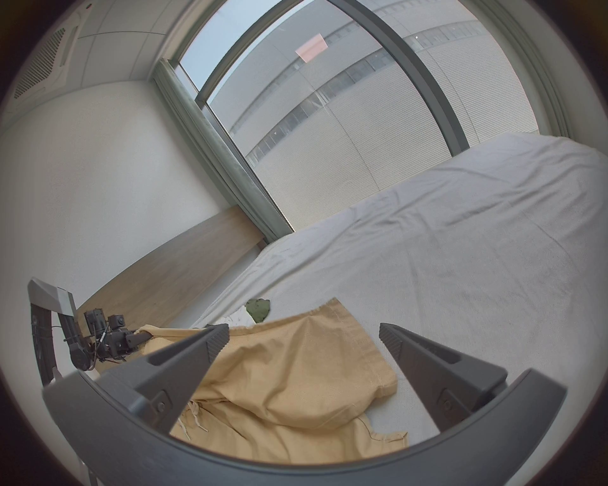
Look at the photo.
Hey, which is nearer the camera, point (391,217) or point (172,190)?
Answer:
Point (391,217) is closer.
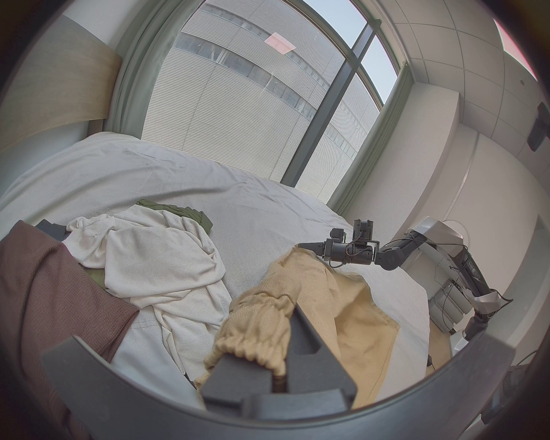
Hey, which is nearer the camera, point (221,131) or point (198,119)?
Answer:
Point (198,119) is closer.
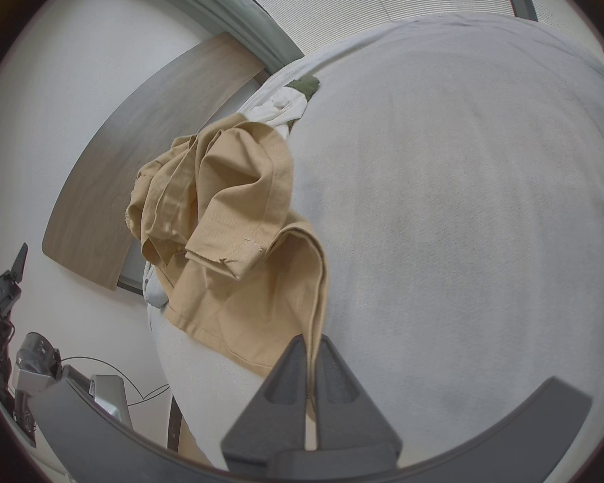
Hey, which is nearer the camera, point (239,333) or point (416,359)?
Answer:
Point (416,359) is closer.
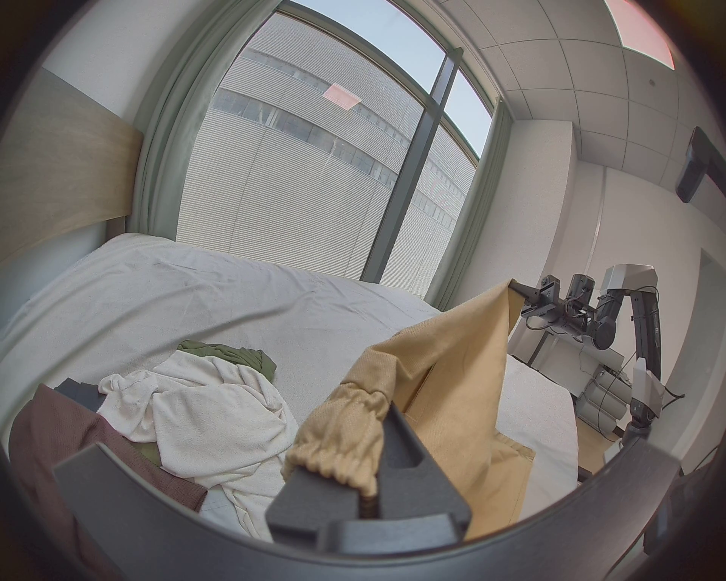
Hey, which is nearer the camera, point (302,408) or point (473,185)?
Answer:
Point (302,408) is closer.
